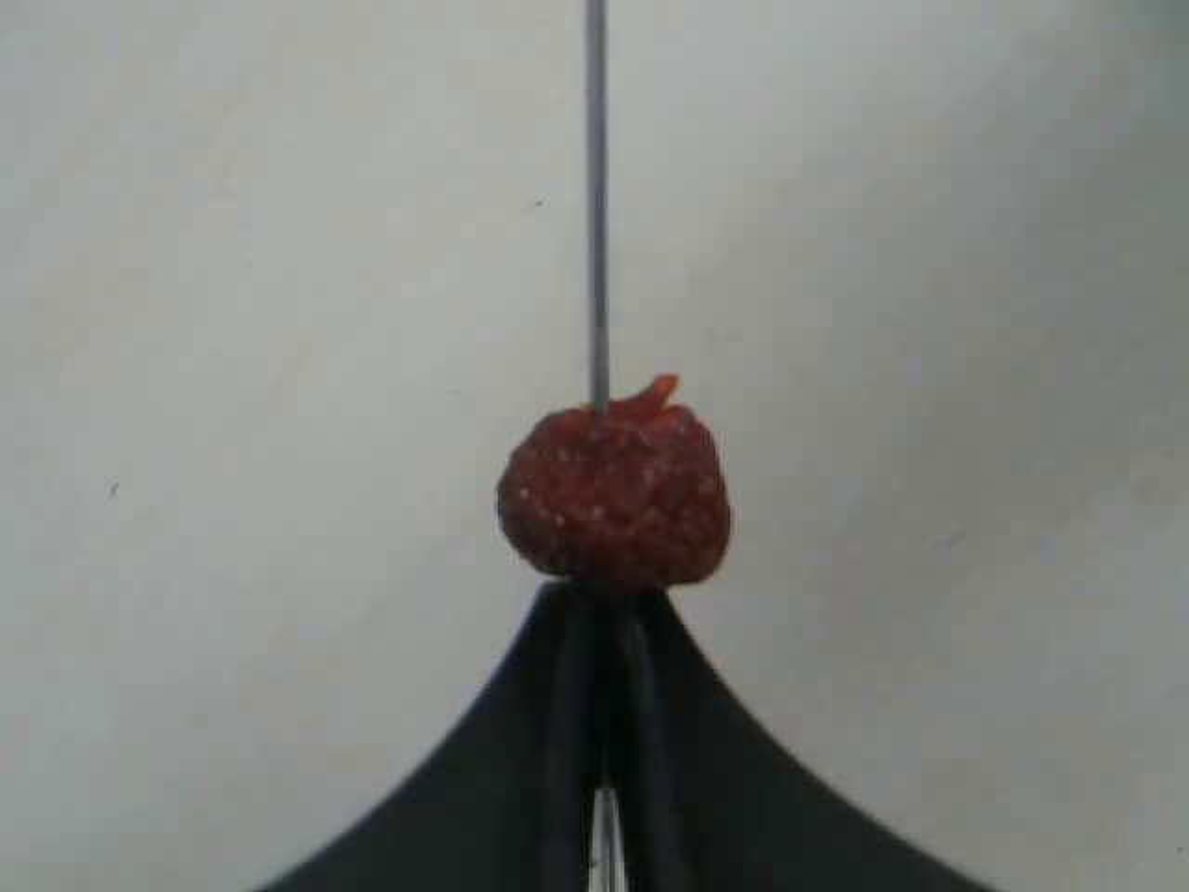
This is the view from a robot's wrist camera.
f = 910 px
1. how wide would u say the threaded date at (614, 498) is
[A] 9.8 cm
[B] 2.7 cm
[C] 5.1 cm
[B] 2.7 cm
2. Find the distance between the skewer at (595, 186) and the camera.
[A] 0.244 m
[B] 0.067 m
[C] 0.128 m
[A] 0.244 m
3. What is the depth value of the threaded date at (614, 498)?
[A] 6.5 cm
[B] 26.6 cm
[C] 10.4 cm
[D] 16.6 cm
[C] 10.4 cm
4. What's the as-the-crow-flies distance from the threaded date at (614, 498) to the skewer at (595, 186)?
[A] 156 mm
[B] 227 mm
[A] 156 mm
